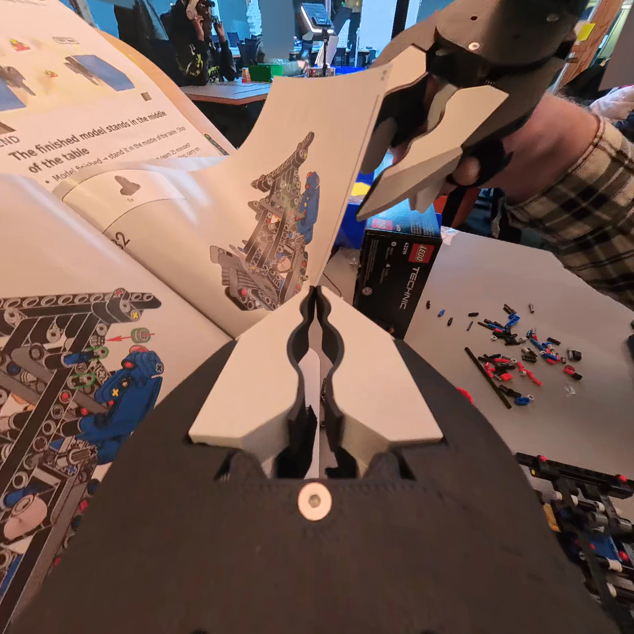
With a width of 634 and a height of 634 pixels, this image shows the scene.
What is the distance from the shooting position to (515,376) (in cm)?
36.6

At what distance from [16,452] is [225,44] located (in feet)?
10.358

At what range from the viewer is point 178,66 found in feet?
7.232

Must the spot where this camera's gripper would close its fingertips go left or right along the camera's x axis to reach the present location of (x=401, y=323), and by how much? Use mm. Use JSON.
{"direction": "right", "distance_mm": 104}

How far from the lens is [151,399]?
10.7 cm

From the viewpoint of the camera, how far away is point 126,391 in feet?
0.336

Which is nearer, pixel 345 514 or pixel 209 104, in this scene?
pixel 345 514

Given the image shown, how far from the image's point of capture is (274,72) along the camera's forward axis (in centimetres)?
231.5

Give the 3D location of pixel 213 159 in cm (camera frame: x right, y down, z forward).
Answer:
(-8.3, -12.5, 21.2)

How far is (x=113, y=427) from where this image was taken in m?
0.098

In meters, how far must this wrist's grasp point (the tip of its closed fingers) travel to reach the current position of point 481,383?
0.319

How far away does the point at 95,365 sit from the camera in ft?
0.323

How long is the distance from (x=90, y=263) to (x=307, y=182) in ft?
0.378

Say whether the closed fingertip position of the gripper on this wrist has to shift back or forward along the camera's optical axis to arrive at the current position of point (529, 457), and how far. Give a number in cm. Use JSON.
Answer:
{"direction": "forward", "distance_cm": 9.8}

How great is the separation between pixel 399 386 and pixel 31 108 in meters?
0.221

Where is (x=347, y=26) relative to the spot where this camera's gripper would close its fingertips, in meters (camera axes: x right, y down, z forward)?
(0.486, -4.651, 4.127)

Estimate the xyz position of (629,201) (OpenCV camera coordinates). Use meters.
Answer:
(0.257, -0.095, 0.219)

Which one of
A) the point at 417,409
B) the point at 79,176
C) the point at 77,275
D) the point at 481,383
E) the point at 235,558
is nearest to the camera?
the point at 235,558

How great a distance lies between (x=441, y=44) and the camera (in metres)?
0.163

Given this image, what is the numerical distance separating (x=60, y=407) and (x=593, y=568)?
34.5 cm

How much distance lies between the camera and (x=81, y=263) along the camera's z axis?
10.4 cm

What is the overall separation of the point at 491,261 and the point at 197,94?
2.237 m

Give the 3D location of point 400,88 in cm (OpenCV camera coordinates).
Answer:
(5.0, -13.7, 16.0)

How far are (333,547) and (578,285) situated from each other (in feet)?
2.253

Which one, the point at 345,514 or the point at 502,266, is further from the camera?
the point at 502,266

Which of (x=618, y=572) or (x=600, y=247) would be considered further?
(x=600, y=247)

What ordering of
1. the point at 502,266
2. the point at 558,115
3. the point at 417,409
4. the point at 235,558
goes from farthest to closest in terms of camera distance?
the point at 502,266
the point at 558,115
the point at 417,409
the point at 235,558
